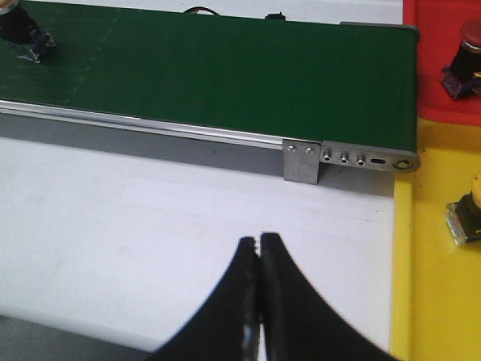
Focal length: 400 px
How far from the camera would you say the yellow tray located at x=454, y=292 is?
Options: 563 millimeters | 326 millimeters
326 millimeters
For the next grasp on the yellow tray located at x=454, y=292, shift left or shift right?
Options: left | right
right
